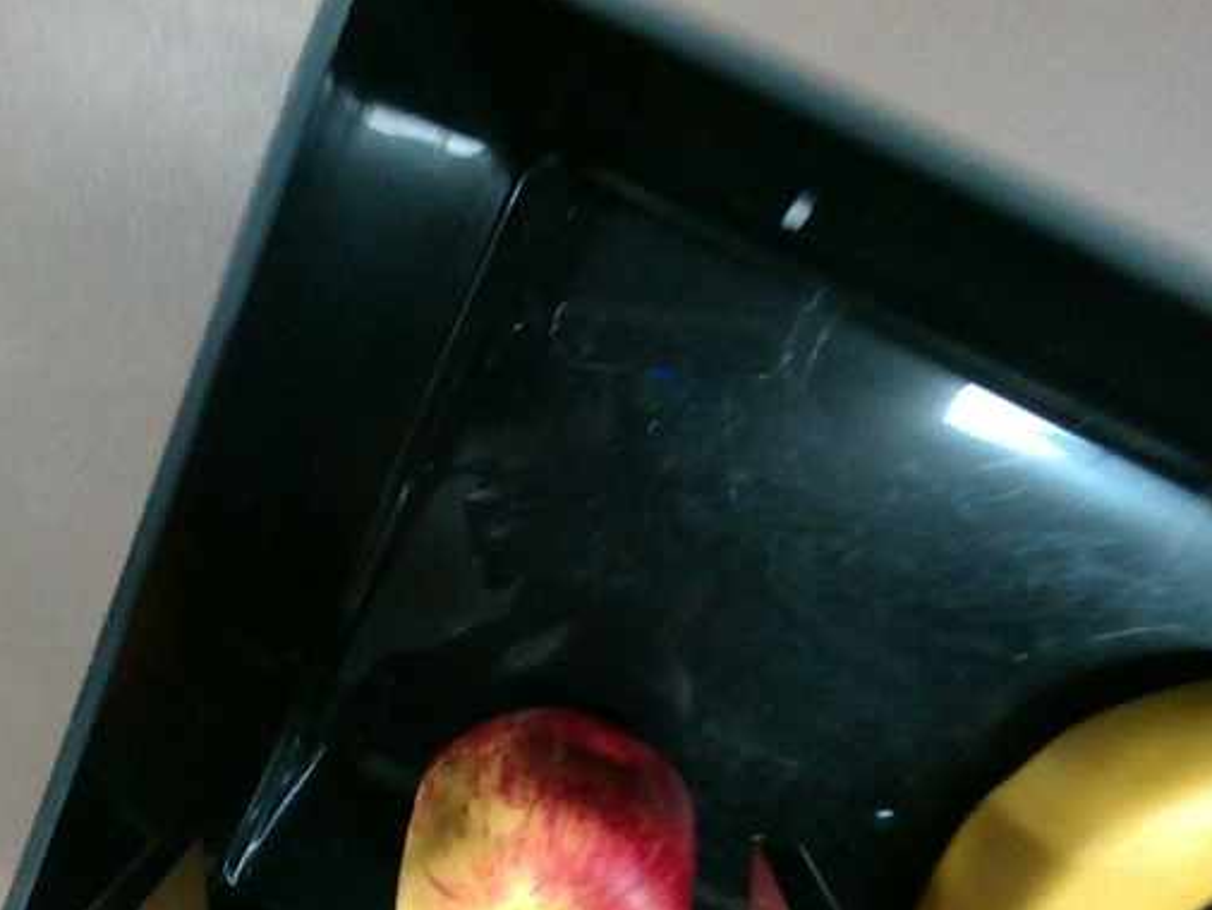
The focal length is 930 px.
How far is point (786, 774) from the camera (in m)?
0.236
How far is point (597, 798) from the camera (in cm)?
19.3
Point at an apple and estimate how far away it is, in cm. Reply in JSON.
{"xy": [547, 856], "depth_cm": 18.3}
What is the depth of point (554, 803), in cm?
18.9
